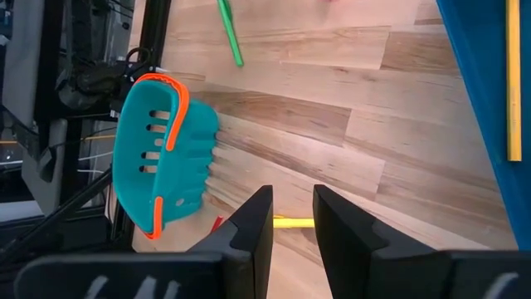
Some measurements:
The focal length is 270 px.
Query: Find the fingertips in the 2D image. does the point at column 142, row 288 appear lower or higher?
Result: The point at column 142, row 288 is lower in the 2D image.
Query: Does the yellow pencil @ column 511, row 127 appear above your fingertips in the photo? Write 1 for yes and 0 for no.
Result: 1.
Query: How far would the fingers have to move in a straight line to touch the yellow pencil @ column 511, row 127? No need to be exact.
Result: Right now, the yellow pencil @ column 511, row 127 is 20 cm from the gripper tips.
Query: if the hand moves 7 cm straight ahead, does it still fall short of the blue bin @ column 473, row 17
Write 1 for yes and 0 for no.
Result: 1
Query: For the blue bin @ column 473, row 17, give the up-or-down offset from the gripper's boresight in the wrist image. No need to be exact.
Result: The end-effector-frame vertical offset from the gripper line to the blue bin @ column 473, row 17 comes out to 8 cm up.
